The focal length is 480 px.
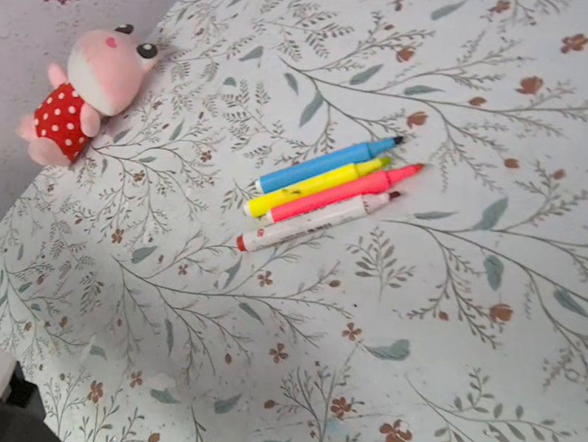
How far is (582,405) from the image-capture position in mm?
298

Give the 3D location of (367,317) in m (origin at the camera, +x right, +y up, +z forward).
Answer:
(0.046, -0.064, 0.361)

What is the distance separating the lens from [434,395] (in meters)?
0.320

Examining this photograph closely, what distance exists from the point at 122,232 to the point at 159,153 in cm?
10.0

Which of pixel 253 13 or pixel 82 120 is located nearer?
pixel 82 120

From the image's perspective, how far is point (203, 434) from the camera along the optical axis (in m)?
0.351

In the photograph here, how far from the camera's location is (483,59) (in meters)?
0.442

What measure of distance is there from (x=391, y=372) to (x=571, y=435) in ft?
0.300

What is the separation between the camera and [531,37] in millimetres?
437

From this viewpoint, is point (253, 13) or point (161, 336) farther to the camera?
point (253, 13)

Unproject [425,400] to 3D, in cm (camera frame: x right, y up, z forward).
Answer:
(7.5, -10.3, 32.1)

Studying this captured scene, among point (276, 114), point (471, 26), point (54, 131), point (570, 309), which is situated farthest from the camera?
point (54, 131)

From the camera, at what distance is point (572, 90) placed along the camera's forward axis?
400mm

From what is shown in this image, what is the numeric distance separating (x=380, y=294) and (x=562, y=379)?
10.8 centimetres

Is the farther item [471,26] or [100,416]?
[471,26]

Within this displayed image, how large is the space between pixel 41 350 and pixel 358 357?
32.5 cm

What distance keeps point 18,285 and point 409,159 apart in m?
0.444

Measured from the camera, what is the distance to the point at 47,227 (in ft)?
1.827

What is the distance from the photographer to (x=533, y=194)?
14.53 inches

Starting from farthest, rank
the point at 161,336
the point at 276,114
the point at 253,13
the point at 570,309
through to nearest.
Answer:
the point at 253,13 > the point at 276,114 > the point at 161,336 > the point at 570,309

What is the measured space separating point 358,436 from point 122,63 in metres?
0.473

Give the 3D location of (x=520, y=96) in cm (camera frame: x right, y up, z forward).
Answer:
(15.4, 8.3, 41.2)

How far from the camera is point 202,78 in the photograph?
583 mm
